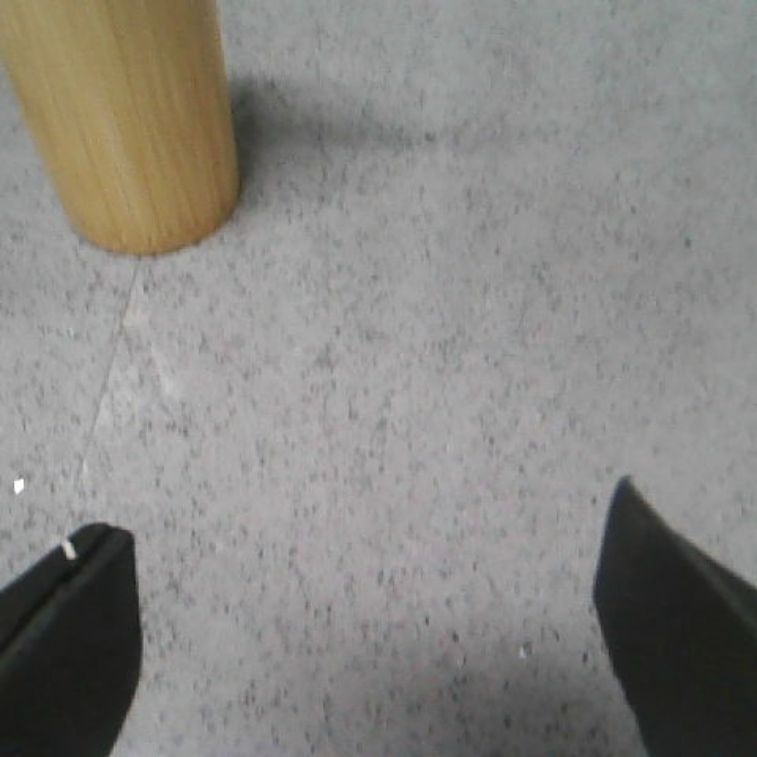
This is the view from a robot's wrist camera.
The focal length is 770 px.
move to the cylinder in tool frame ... Left 8 centimeters, then up 7 centimeters, then forward 18 centimeters
